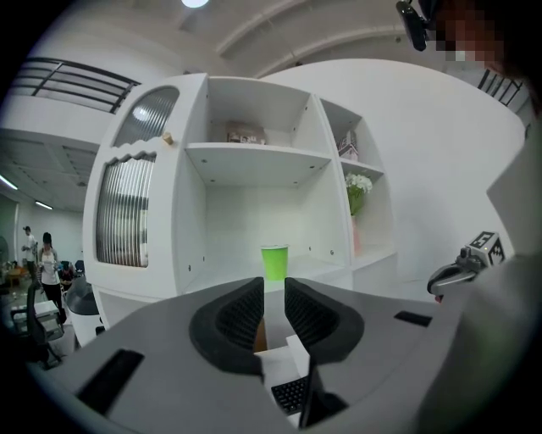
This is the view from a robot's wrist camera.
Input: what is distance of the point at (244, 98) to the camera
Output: 387 mm
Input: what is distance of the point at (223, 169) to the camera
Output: 355 mm
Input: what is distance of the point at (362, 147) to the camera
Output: 489 mm
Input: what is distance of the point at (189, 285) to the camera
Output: 236 mm
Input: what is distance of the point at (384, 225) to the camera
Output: 423 mm
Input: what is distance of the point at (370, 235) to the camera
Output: 489 mm
